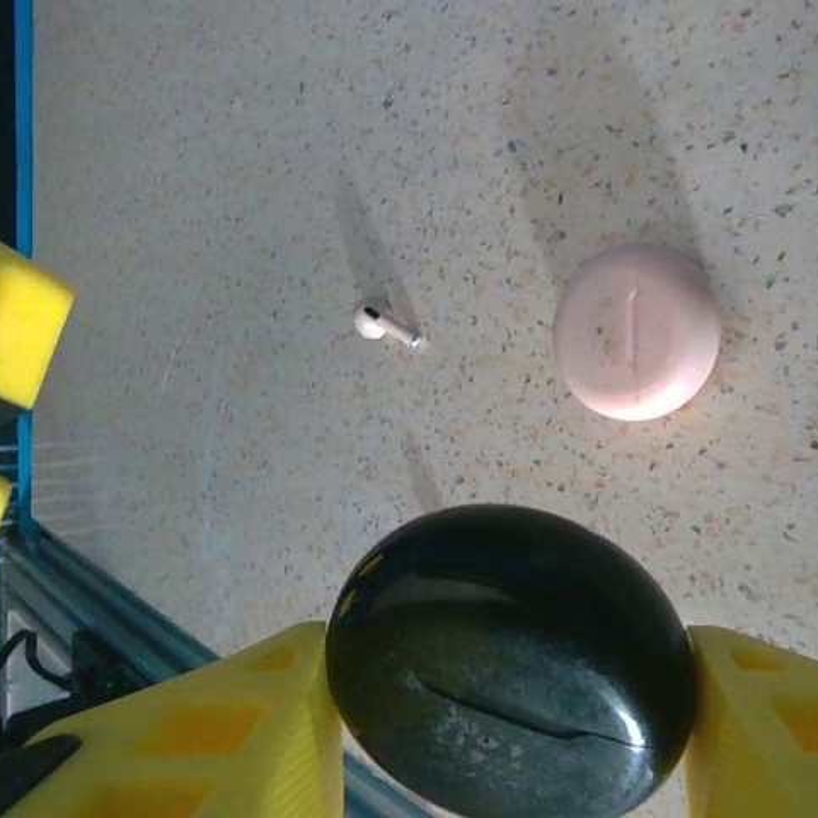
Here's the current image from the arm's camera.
- To put the pink round disc at 638,329 where the black round disc at 512,655 is, should it go right or left in the photo?
- left
- To bring the black round disc at 512,655 to the pale whitish earbud, should the robot move it toward the left or the right side of the image?
- left
- With the black round disc at 512,655 as the fixed target, is the pale whitish earbud moved down or up in the image?
- down
- If the pale whitish earbud stays put, does the black round disc at 512,655 need a nudge closer to the camera or farther from the camera to meet it?
- farther
- Is the width of the pink round disc at 638,329 greater than 0.11 m?
- no
- Is the pink round disc at 638,329 supposed to come closer to the camera or go farther from the camera to get to the black round disc at 512,655?
- closer
- Picture-wise, does getting the pink round disc at 638,329 to the black round disc at 512,655 require moving it down or up?
- down
